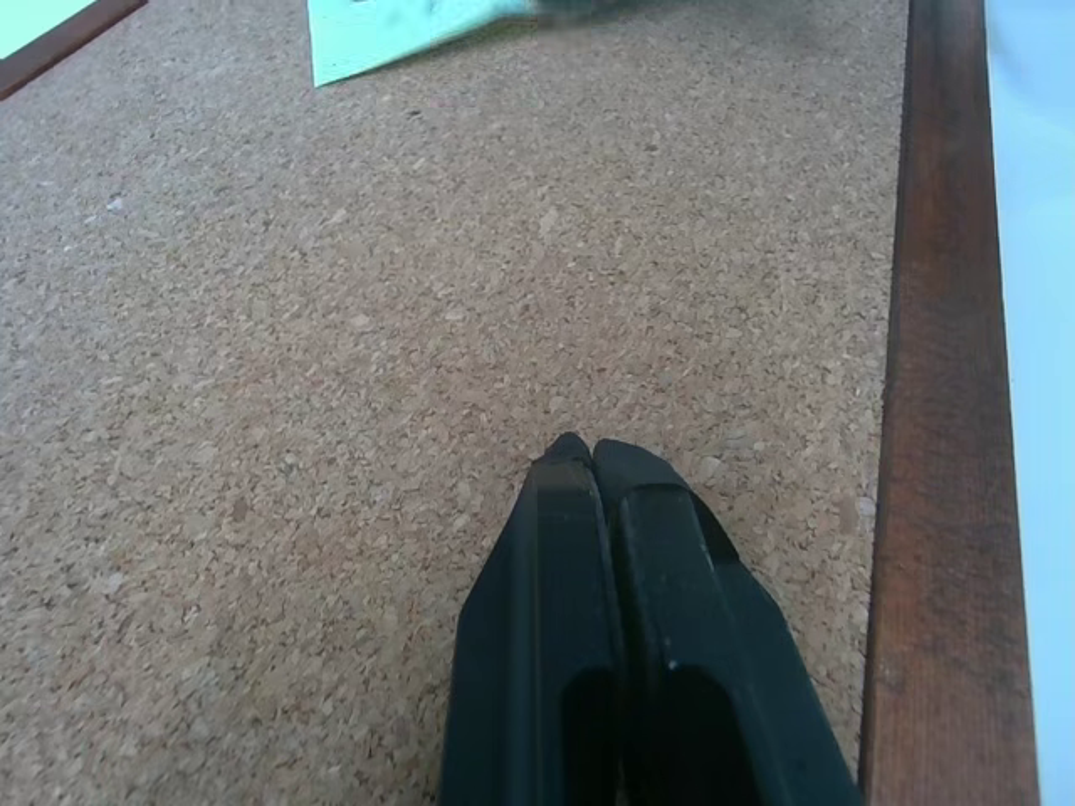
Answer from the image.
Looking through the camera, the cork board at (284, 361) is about 12.6 centimetres away.
